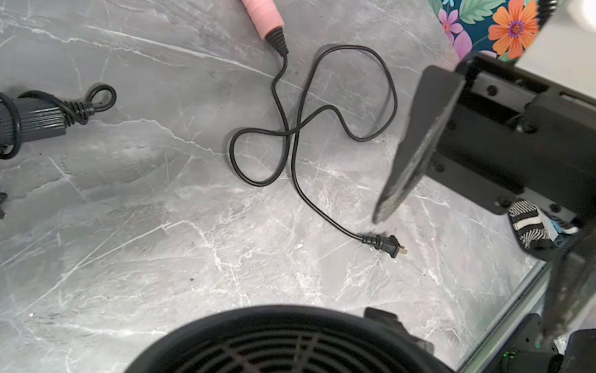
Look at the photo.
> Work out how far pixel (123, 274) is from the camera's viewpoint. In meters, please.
0.323
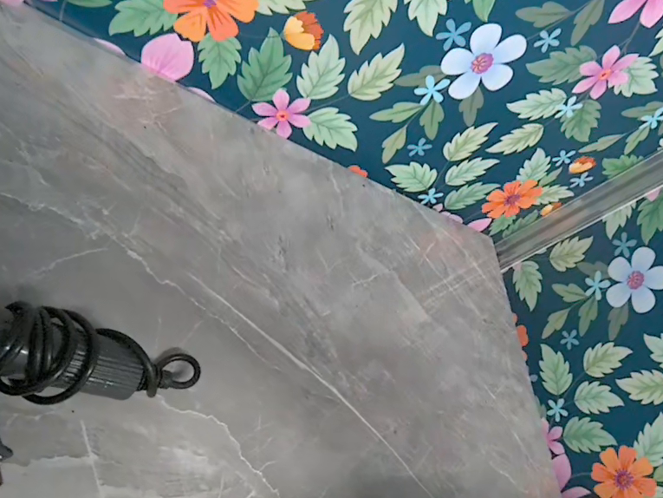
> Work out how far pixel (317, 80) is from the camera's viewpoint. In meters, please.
0.595
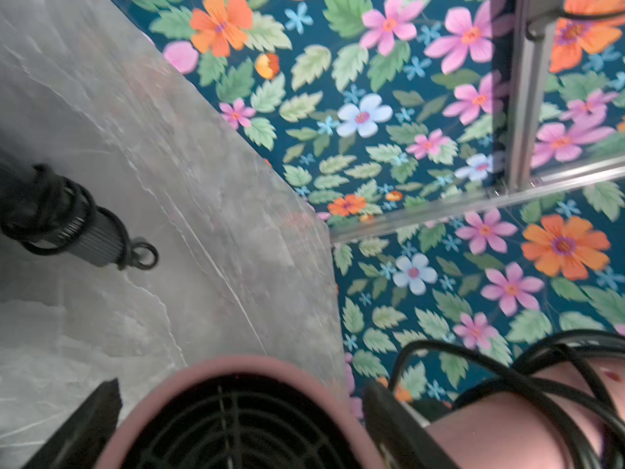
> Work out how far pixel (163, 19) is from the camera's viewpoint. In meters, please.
0.341
